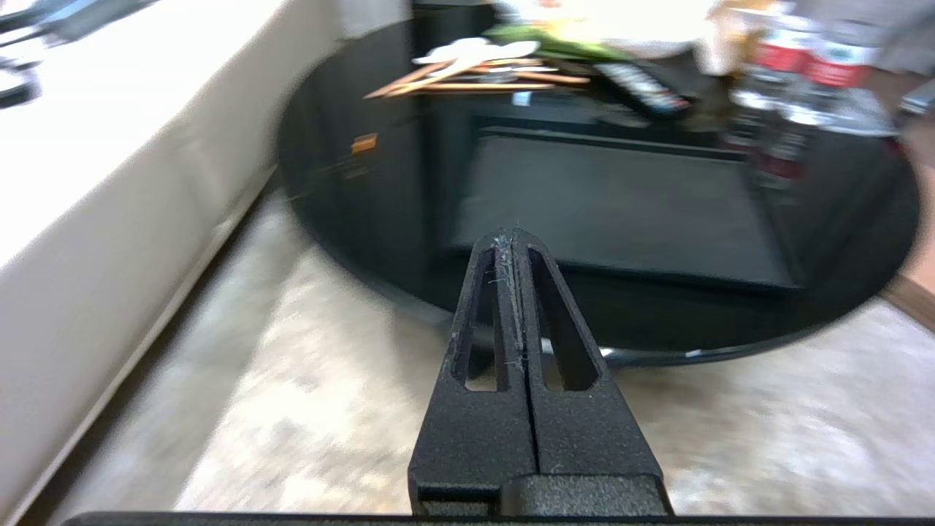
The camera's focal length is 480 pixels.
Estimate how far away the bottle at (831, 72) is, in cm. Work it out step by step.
Actual span ≈ 7.1 cm
Endpoints: (810, 59), (854, 86)
Apparent span = √((854 - 810)² + (86 - 59)²) = 52 px
Depth = focal length · actual span / apparent span = 480 · 7.1 / 52 = 65.5 cm
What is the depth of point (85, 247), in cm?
69.1
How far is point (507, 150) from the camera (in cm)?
66.5
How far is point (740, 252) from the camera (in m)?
0.523
